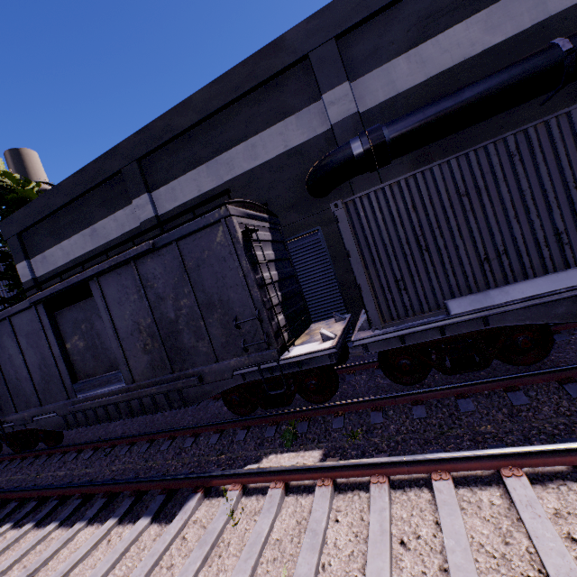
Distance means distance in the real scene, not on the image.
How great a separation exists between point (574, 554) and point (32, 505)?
30.6 feet

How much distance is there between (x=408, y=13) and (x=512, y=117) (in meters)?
4.47

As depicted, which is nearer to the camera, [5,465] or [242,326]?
[242,326]

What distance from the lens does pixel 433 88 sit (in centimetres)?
886

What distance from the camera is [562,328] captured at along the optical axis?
6352 mm

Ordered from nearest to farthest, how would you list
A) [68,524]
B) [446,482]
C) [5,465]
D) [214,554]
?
[446,482] → [214,554] → [68,524] → [5,465]

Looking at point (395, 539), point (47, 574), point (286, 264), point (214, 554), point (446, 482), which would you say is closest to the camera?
point (395, 539)

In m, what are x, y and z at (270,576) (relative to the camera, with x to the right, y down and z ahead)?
(-0.20, 3.19, 3.20)

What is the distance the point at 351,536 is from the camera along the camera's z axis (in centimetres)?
333

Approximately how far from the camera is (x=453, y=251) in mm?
5137

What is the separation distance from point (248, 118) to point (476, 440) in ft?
38.2

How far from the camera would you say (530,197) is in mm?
4660

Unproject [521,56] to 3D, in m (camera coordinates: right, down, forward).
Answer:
(6.54, -6.52, 8.10)

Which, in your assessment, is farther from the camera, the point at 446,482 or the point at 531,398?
the point at 531,398

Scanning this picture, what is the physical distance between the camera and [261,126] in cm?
1070

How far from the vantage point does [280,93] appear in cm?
1032

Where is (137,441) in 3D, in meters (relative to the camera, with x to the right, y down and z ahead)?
(-4.25, 4.30, 8.12)

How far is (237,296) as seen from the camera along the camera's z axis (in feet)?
20.3

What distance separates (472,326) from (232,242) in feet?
15.8

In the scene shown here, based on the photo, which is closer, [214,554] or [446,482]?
[446,482]

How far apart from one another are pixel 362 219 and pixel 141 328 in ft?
19.0

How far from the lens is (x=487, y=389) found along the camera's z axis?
5.09 metres

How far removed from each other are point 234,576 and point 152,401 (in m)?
5.24
